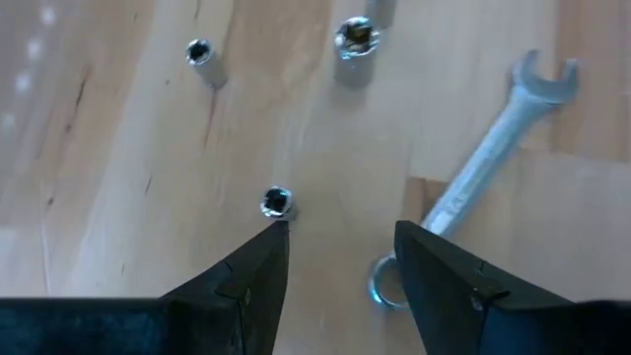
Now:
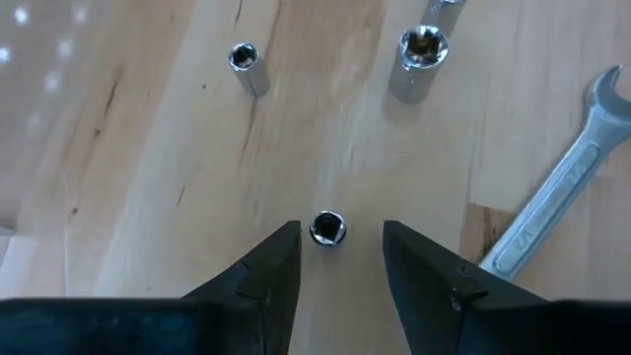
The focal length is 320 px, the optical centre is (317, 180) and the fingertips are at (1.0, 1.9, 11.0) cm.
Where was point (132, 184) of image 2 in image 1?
[103, 175]
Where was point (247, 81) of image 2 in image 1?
[206, 74]
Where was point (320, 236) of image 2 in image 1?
[270, 209]
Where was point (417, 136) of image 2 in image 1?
[362, 119]
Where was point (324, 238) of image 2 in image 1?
[273, 210]
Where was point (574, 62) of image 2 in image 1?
[498, 49]
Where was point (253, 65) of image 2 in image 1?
[208, 59]
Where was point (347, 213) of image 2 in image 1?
[297, 190]
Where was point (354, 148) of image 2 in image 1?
[306, 133]
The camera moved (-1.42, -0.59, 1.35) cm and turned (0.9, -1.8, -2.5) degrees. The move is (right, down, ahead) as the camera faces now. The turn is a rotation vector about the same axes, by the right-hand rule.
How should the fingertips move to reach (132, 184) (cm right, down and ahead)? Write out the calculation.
Same point in image 1: (103, 175)
Lens distortion: small, but there's too little parallax to triangulate reliably
Depth by eye ≈ 12.9 cm
Right of the camera = (x - centre x) × depth / focal length = (132 - 317) × 12.9 / 320 = -7.5 cm
Down from the camera = (y - centre y) × depth / focal length = (184 - 180) × 12.9 / 320 = 0.2 cm
Offset = (right, down, depth) - fingertips = (-7.5, 0.2, 12.9) - (1.0, 1.9, 11.0) = (-8.5, -1.7, 1.9) cm
Would the fingertips close on that exact spot? no
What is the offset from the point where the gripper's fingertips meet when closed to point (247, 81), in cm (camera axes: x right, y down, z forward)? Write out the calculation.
Same point in image 1: (206, 74)
Lens distortion: small
With the camera's turn undone = (206, 74) rotated by (-0.9, 1.8, 2.5) degrees = (222, 76)
Disparity in x = 222 - 247 = -25 px
Pixels from centre = 222 - 317 = -95 px
Depth = (focal length × move right - pixels from centre × move ahead) / disparity = (320 × (-1.42) - (-95) × 1.35) / (-25) = (-454.4 - (-128.25)) / (-25) = -326.15 / (-25) = 13.0 cm
Right of the camera = (x - centre x) × depth / focal length = (247 - 317) × 13.0 / 320 = -2.8 cm
Down from the camera = (y - centre y) × depth / focal length = (81 - 180) × 13.0 / 320 = -4.0 cm
Offset = (right, down, depth) - fingertips = (-2.8, -4.0, 13.0) - (1.0, 1.9, 11.0) = (-3.8, -5.9, 2.0) cm
Would the fingertips close on that exact spot? no
